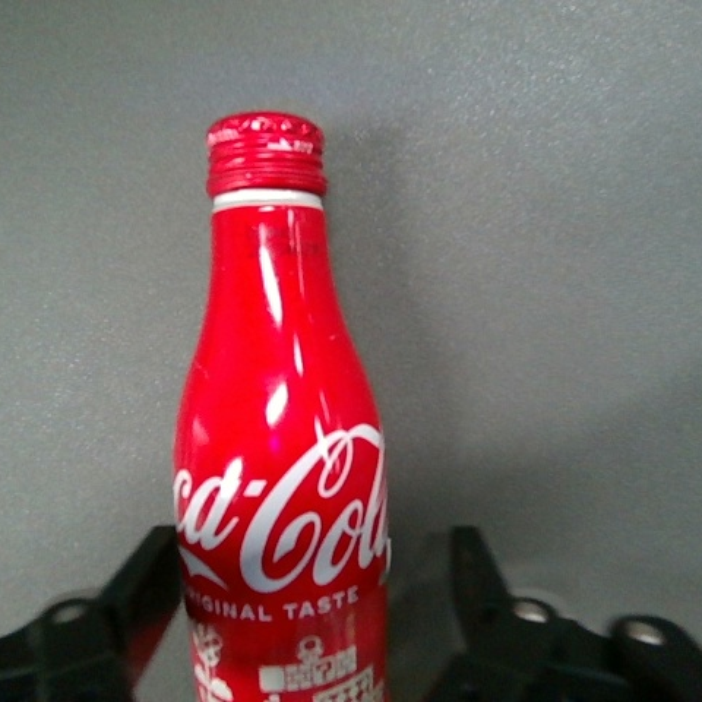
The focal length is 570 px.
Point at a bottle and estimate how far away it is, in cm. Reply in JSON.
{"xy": [281, 440], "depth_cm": 11.4}
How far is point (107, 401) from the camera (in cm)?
17.1
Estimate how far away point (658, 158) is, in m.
0.145
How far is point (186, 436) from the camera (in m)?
0.124
